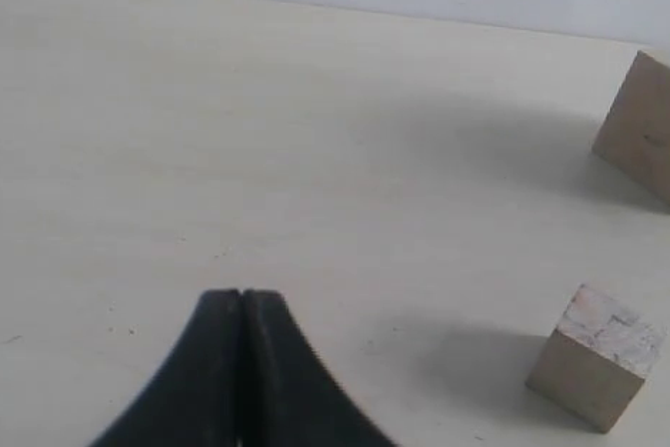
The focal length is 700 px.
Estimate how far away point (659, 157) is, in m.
0.456
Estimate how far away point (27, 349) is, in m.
0.316
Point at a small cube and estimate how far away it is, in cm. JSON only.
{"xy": [596, 359], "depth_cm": 29.8}
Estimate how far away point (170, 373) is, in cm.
8.8
